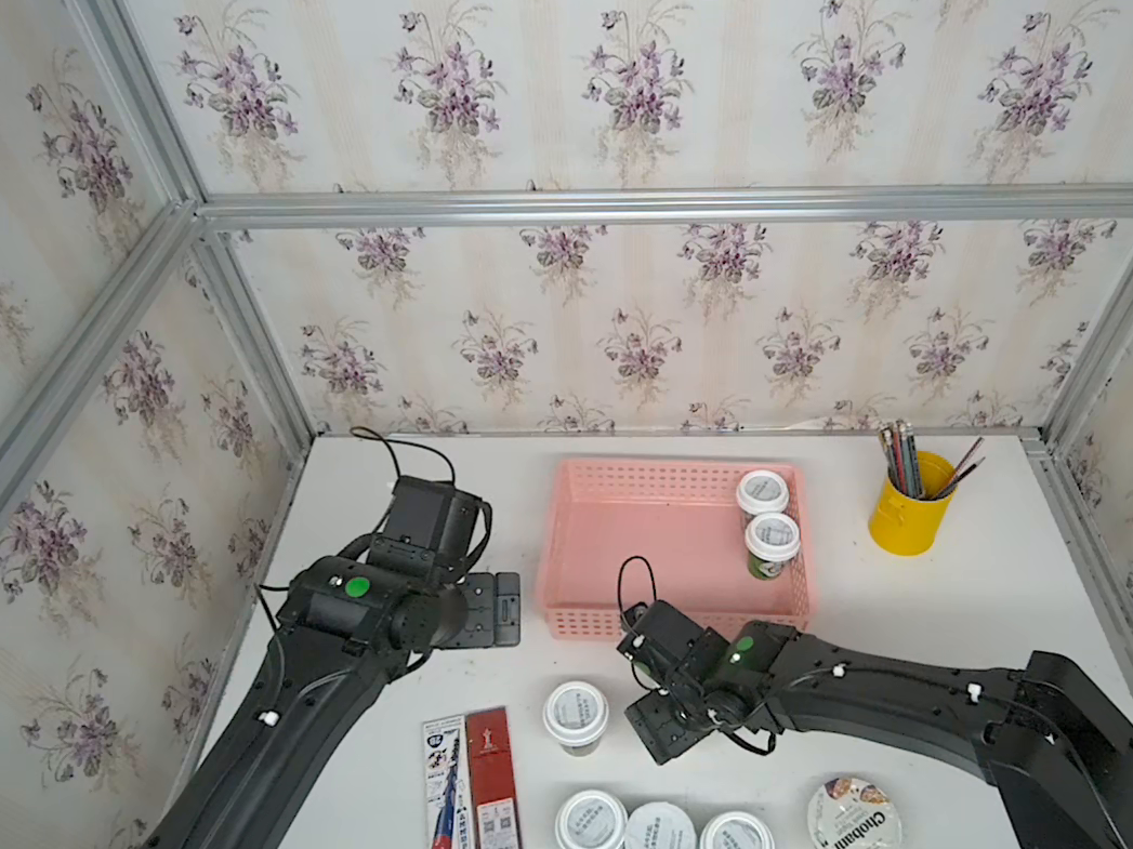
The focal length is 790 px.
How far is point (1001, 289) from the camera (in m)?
1.090
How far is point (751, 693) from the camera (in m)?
0.599
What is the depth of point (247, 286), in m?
1.045
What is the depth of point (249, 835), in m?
0.425
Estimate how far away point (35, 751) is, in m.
0.738
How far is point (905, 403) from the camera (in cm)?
124.7
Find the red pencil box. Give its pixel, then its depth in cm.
(498, 821), 84.3 cm
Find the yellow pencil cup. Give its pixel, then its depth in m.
(898, 524), 1.030 m
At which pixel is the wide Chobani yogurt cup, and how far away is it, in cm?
(855, 824), 80.8 cm
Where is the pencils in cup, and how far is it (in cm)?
(903, 453), 101.0 cm
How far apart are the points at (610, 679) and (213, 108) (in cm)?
79.5
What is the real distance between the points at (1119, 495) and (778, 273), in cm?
58.9
